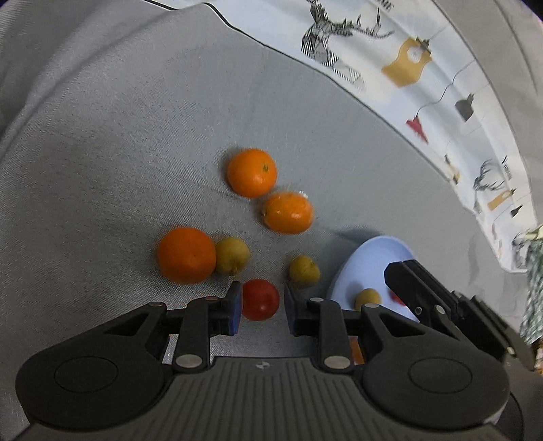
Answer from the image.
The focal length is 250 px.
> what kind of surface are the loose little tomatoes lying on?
a grey woven fabric
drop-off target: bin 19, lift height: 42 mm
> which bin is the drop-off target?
bin 19
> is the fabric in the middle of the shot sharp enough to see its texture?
yes, the weave of the fabric shows up clearly there.
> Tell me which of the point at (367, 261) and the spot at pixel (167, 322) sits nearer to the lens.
spot at pixel (167, 322)
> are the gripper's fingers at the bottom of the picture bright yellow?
no, the gripper's fingers are black.
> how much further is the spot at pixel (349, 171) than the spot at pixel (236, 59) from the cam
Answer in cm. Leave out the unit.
5.2
